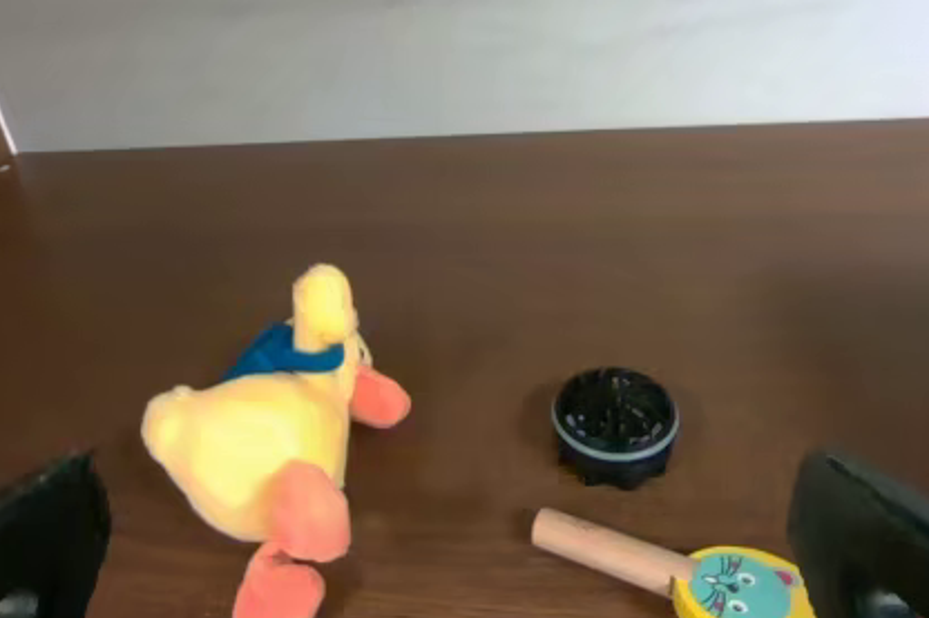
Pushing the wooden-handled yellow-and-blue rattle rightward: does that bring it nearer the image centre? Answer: no
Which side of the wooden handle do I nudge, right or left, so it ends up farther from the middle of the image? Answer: left
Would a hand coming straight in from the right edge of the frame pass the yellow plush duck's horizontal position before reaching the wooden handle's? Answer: no
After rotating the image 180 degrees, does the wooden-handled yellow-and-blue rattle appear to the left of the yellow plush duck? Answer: yes
